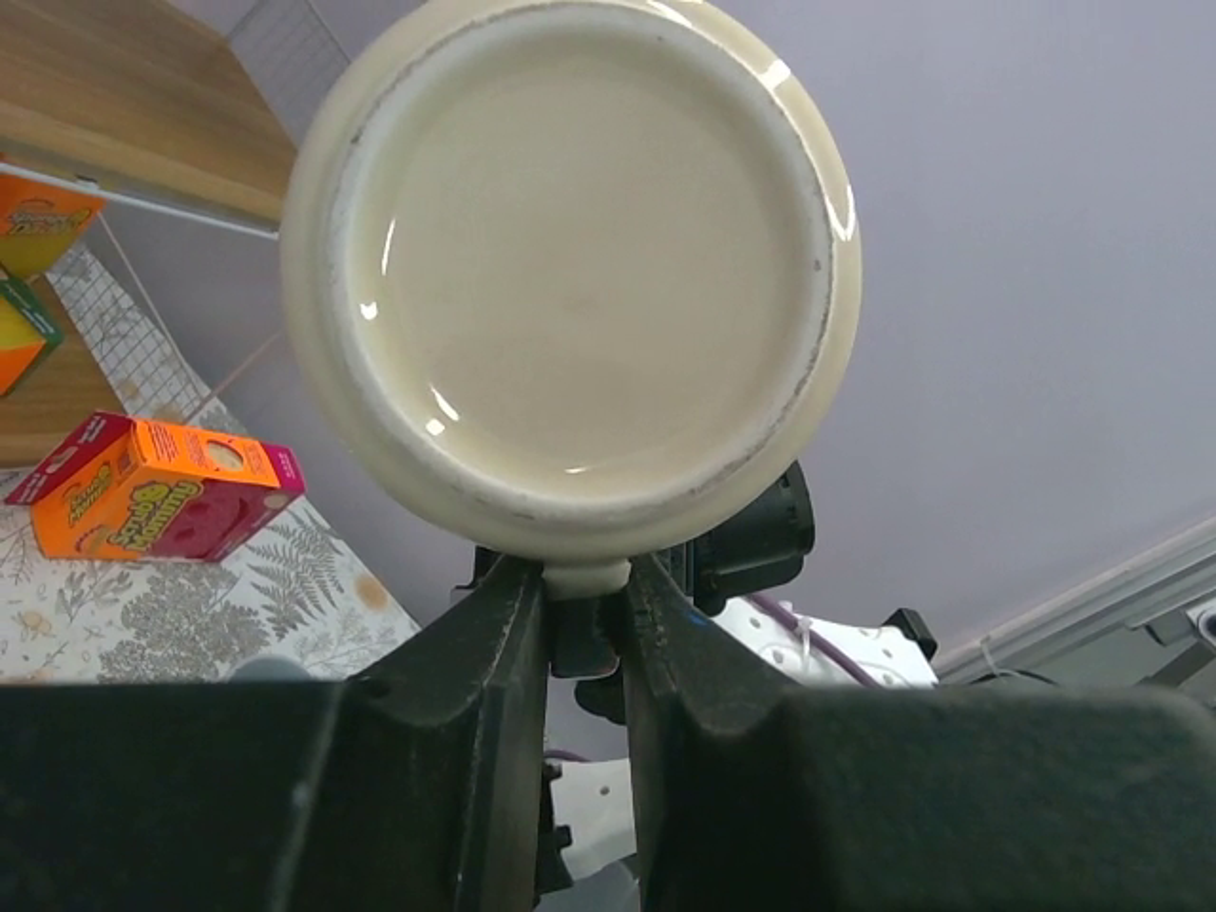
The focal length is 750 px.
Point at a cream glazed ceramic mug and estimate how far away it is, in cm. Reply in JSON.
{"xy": [572, 246], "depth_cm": 10.2}
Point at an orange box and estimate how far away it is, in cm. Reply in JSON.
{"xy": [133, 489], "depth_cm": 46.0}
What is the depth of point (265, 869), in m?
0.029
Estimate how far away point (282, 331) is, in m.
0.717
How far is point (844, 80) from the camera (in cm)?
60.0
